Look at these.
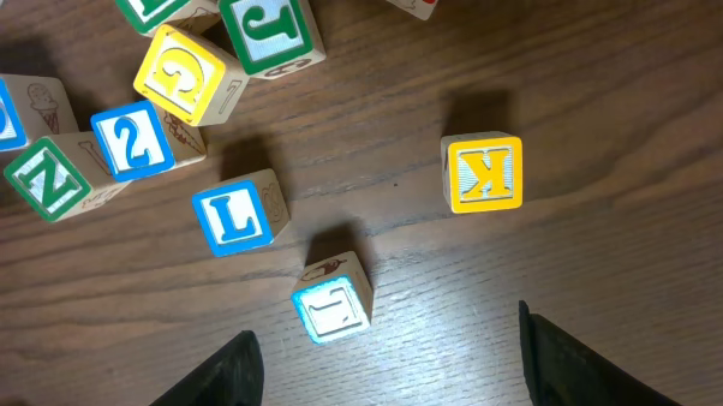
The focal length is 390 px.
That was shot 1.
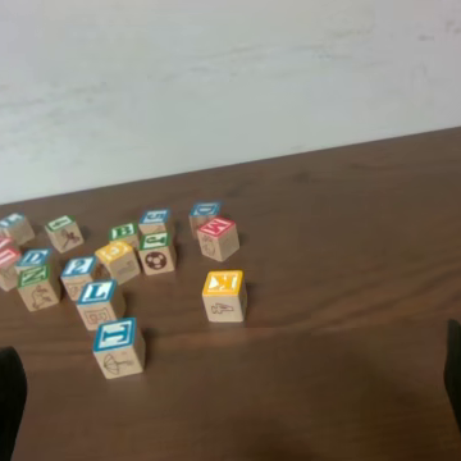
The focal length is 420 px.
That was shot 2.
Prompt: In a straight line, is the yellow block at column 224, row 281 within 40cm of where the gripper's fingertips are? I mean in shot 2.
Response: Yep.

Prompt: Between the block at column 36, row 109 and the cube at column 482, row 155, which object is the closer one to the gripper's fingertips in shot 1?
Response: cube

